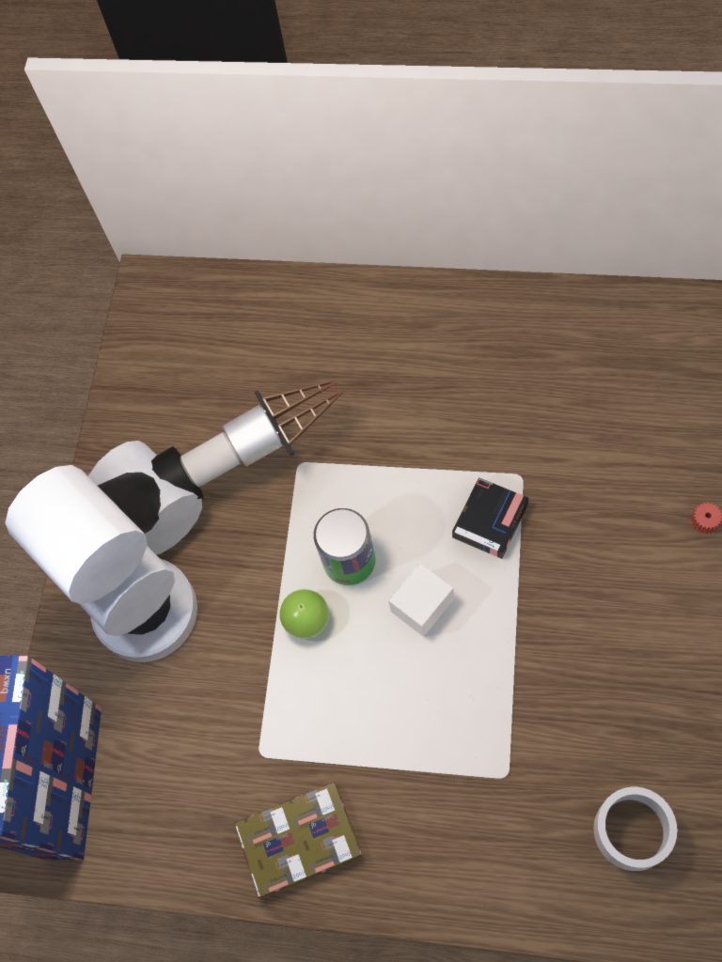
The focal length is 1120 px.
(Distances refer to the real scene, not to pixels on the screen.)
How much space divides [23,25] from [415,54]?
1.175 metres

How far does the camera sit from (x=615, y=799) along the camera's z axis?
1.364 m

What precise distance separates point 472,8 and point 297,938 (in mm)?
2485

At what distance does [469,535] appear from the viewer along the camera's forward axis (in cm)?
153.8

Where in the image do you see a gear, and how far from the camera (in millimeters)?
(706,518), 1525 millimeters

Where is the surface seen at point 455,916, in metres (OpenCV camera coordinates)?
(0.116, 0.533, 1.372)

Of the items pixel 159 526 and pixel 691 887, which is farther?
pixel 159 526

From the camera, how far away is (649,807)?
140.2cm

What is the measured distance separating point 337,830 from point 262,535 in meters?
0.424

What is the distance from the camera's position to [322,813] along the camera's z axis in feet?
4.641

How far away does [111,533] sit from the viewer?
4.038 ft

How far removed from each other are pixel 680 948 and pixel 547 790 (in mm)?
235

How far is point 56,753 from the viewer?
1.349m

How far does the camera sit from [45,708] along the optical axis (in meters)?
1.314

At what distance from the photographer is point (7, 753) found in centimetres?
122.1

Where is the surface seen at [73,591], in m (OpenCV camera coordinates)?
(-0.318, 0.122, 1.241)

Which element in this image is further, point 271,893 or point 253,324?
point 253,324
